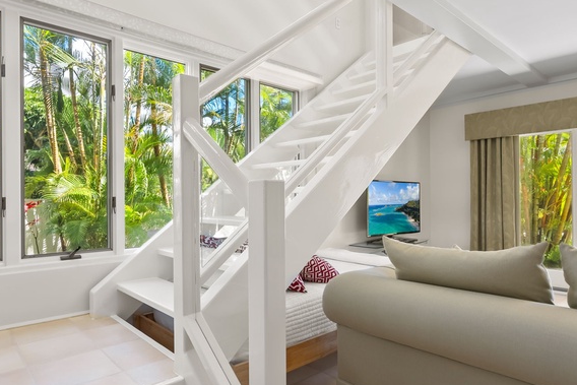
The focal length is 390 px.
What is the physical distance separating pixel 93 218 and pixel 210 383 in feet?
5.17

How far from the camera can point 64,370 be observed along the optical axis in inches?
61.6

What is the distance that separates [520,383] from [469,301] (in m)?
0.29

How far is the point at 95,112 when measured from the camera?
2.50 m

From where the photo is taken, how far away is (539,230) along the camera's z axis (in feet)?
15.1

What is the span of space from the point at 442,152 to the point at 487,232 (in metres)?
1.14

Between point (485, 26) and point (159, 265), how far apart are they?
2.82 meters

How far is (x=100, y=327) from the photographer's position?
209 centimetres

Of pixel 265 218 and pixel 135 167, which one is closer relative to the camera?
pixel 265 218

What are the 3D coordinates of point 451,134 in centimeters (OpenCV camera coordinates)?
(203, -73, 520)

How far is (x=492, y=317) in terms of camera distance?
1407 millimetres

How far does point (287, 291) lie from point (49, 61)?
202 cm

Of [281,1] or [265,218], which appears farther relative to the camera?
[281,1]

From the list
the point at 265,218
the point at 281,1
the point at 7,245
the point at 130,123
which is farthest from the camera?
the point at 281,1

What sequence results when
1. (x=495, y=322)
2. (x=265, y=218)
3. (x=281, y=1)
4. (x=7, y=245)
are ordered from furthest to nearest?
1. (x=281, y=1)
2. (x=7, y=245)
3. (x=495, y=322)
4. (x=265, y=218)

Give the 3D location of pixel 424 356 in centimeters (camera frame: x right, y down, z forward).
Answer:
(53, 65, 161)

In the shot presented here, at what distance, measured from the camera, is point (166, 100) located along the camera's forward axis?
2854 millimetres

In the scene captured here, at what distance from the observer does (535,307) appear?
55.2 inches

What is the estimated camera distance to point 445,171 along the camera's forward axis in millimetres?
5230

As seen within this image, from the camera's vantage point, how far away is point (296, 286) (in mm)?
2339

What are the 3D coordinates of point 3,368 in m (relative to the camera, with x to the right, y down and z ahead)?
(-1.23, 0.76, 1.57)

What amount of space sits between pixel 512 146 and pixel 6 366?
4.98m

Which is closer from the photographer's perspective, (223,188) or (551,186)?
(223,188)
